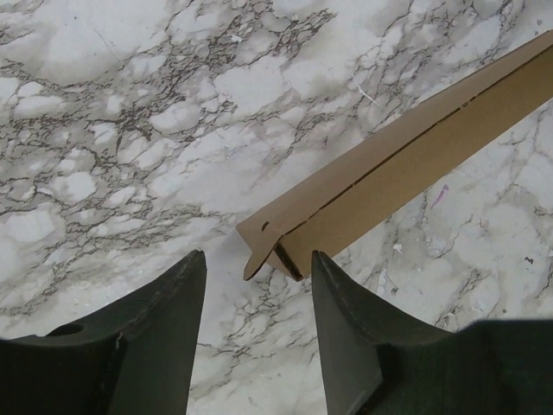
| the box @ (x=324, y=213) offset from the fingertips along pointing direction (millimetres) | 29 |
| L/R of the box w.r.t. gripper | right |
